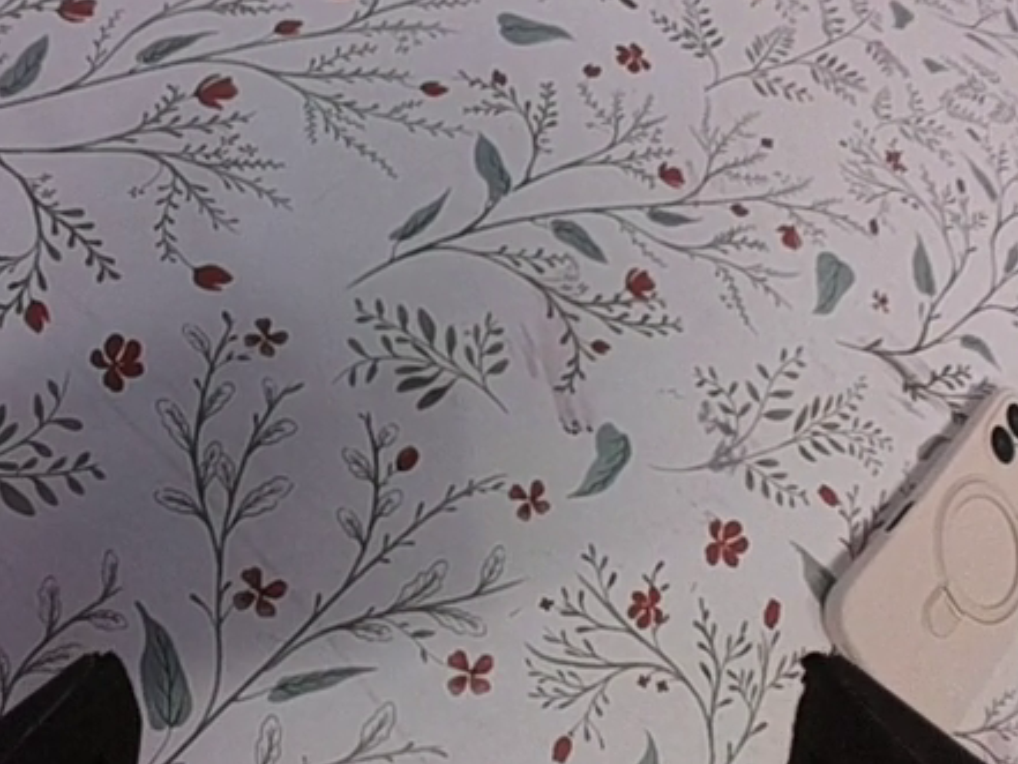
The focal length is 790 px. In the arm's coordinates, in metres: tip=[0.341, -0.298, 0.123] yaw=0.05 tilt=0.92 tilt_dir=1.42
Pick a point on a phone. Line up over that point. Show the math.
Phone: at (924, 610)
Where the gripper would land: (356, 686)
Error right in the picture ≈ 0.193 m
Error up in the picture ≈ 0.011 m
Picture right, in the arm's axes = (cos(yaw), sin(yaw)) = (cos(0.05), sin(0.05)) = (0.999, 0.050)
Picture up, in the arm's axes = (-sin(yaw), cos(yaw)) = (-0.050, 0.999)
Move = error right × picture right + error up × picture up = 0.193 × (0.999, 0.050) + 0.011 × (-0.050, 0.999) = (0.192, 0.021) m
Goal = tip + move = (0.341, -0.298) + (0.192, 0.021) = (0.533, -0.277) m
Distance to move = √(0.192² + 0.021²) = 0.193 m
Lined up before the move (within 0.02 m)? 0.193 ≥ 0.02, so no
